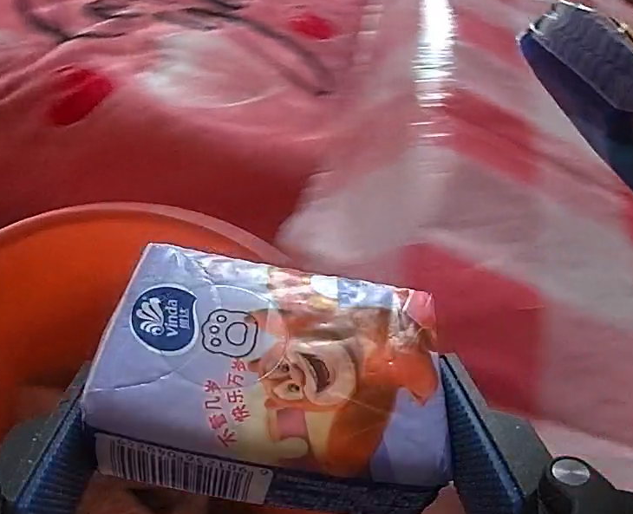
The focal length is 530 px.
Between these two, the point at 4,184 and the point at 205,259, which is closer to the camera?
the point at 205,259

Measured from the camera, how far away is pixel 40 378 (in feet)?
0.93

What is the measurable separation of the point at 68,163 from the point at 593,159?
1.006 ft

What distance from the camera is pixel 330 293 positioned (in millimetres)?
117

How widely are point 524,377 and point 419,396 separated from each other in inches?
2.96

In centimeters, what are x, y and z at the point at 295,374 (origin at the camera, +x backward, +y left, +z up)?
(-10.2, 0.4, -2.3)

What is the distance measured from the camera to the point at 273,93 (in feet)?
1.20

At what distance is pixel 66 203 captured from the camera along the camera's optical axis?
1.000 feet

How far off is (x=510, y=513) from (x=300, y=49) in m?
0.41

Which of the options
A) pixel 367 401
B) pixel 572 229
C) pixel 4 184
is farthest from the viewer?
pixel 4 184

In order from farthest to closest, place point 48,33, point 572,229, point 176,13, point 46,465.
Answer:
1. point 176,13
2. point 48,33
3. point 572,229
4. point 46,465

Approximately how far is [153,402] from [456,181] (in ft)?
0.51

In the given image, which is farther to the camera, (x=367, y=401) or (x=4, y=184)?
(x=4, y=184)

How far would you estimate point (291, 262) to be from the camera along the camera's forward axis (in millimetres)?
234

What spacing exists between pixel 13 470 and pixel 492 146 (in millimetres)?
220

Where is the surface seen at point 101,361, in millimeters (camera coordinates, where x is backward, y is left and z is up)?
(-95, 41, -21)

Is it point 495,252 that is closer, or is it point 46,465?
point 46,465

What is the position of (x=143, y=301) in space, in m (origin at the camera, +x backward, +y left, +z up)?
(-0.107, 0.036, -0.009)

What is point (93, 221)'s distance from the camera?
0.23 metres

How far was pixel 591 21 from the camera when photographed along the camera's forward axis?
84mm

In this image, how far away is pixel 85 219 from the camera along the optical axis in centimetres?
22.6

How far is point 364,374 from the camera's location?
104 millimetres

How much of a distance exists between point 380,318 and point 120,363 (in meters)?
0.06
